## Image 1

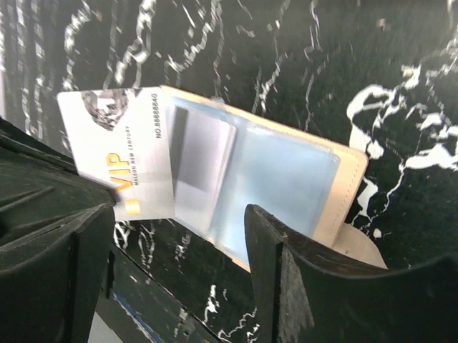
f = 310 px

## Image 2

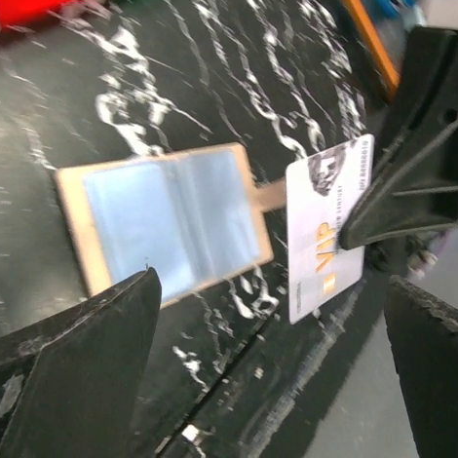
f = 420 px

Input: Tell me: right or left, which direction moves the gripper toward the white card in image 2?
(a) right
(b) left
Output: (a) right
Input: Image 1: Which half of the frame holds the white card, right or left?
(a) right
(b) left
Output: (b) left
